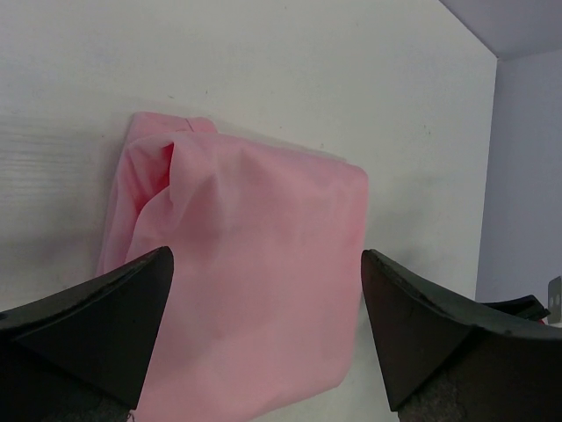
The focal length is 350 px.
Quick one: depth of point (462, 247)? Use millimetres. 592 mm
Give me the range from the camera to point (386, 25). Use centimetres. 37.0 cm
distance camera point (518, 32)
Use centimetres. 54.0 cm
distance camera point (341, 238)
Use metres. 0.295 m
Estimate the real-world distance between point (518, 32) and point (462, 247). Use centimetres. 35.3 cm
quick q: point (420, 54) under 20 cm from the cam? No
